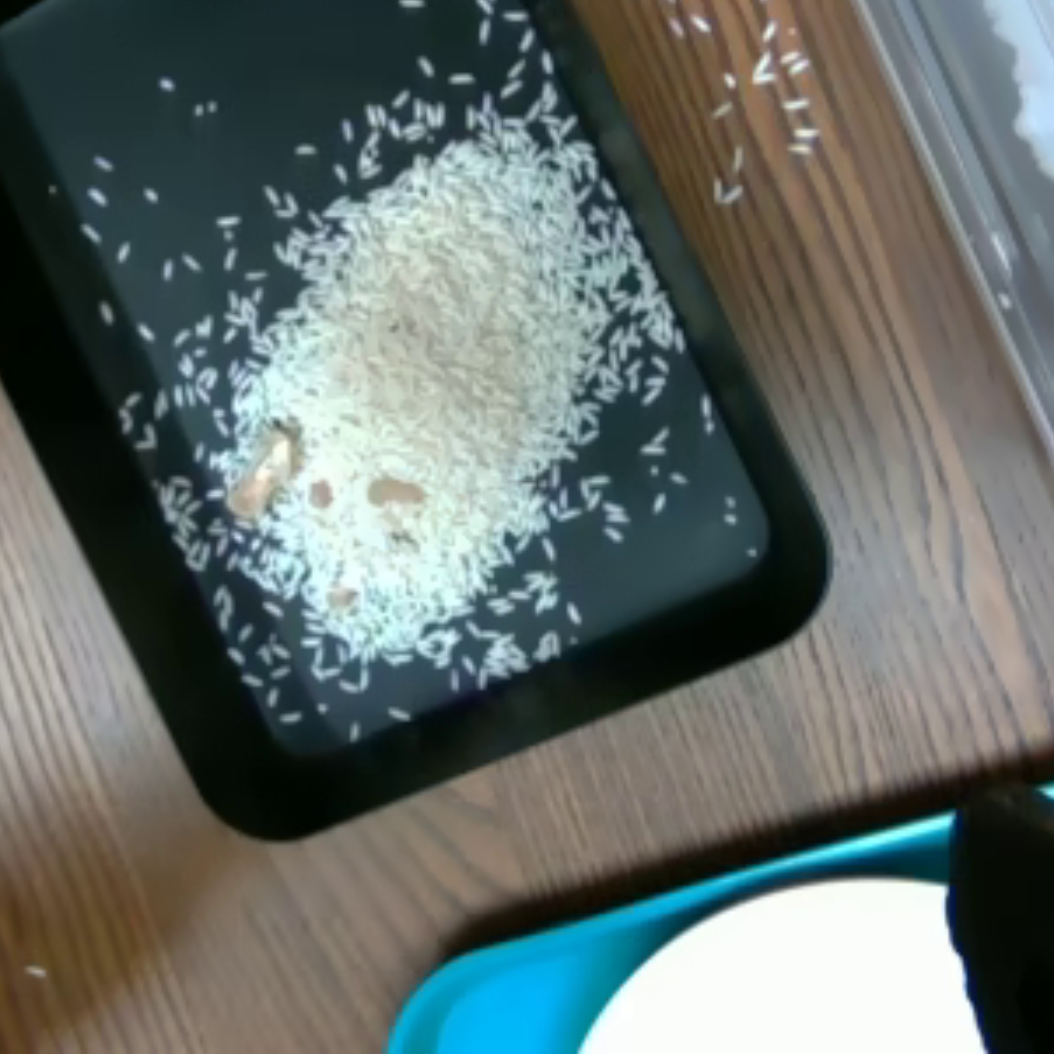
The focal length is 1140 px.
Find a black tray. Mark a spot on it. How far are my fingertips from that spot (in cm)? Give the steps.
Where the fingertips would meet: at (404, 832), depth ~ 9.5 cm
Black tray: at (194, 8), depth ~ 34.2 cm
Ahead = object depth - fingertip depth = 34.2 - 9.5 = 24.7 cm
Right of the fingertips ~ -6.6 cm
Down from the fingertips ~ -16.1 cm
Straight-line distance = sqrt(ahead**2 + right**2 + down**2) = sqrt(24.7**2 + (-6.6)**2 + (-16.1)**2) = 30.2 cm
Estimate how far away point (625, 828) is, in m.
0.342
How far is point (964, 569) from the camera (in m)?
0.320
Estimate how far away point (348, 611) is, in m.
0.349
